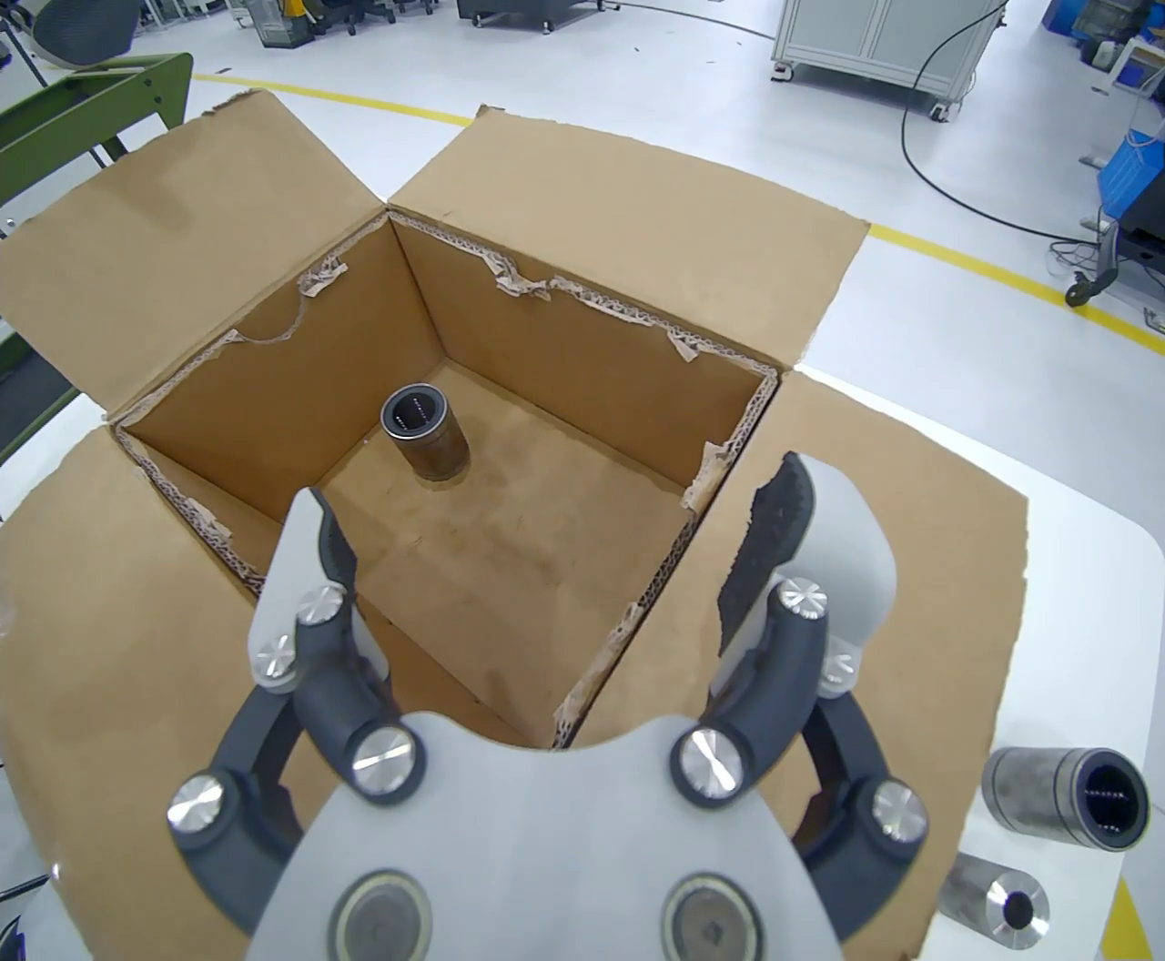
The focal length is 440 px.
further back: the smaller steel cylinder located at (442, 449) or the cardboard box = The smaller steel cylinder.
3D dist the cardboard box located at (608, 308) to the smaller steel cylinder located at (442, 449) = 16cm.
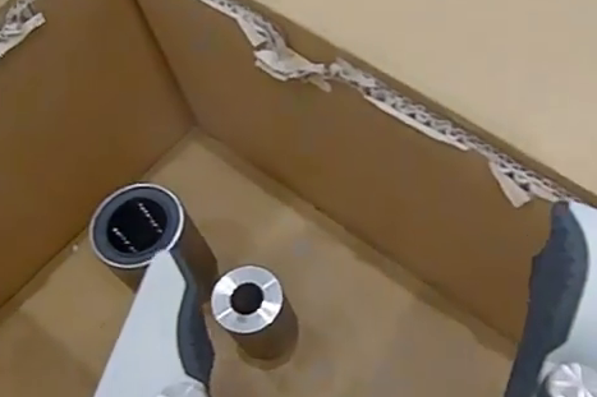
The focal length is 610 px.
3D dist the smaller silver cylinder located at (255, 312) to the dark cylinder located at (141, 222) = 8cm.
